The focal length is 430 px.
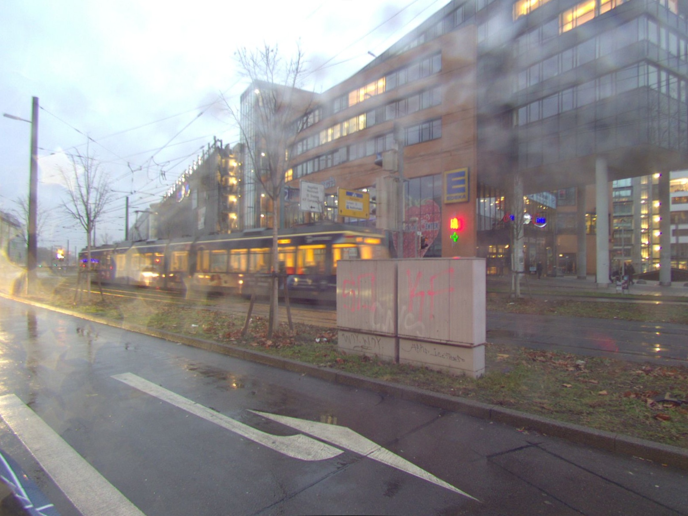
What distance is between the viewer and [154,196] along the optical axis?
25.9 meters

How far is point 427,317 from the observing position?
5.65 meters

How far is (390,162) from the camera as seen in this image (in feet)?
30.2

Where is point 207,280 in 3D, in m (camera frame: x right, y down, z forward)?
(-7.43, 1.18, 23.43)

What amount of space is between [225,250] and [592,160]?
2934cm

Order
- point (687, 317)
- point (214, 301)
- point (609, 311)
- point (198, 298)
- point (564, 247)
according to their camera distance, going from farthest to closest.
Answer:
point (564, 247) → point (198, 298) → point (214, 301) → point (609, 311) → point (687, 317)

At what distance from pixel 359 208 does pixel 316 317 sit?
843 inches

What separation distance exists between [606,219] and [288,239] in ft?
84.5

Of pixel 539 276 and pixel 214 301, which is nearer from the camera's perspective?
pixel 214 301

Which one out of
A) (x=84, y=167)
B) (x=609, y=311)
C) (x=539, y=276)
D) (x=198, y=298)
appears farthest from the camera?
(x=539, y=276)

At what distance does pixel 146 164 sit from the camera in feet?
75.5

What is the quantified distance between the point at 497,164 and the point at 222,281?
28.9 meters

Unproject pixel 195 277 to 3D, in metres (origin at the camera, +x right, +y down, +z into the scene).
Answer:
(-8.38, 1.10, 24.38)

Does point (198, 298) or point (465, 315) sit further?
point (198, 298)

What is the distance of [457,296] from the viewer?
5352mm

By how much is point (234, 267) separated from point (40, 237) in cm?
1219

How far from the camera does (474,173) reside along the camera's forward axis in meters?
38.8

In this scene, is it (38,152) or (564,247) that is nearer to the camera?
(38,152)

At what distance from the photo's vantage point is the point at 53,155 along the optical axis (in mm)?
20405

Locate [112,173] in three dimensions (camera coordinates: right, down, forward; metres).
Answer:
(-9.21, -3.25, 17.16)

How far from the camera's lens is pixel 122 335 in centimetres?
910

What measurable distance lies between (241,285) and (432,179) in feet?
86.5

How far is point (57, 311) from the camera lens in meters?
14.0
